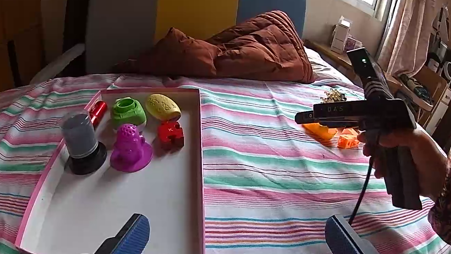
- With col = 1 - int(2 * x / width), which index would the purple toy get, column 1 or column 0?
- Column 1.
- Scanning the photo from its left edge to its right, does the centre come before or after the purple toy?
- After.
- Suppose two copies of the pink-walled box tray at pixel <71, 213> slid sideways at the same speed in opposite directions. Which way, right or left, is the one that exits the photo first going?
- Left.
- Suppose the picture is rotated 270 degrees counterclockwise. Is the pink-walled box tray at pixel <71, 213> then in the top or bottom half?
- Top.
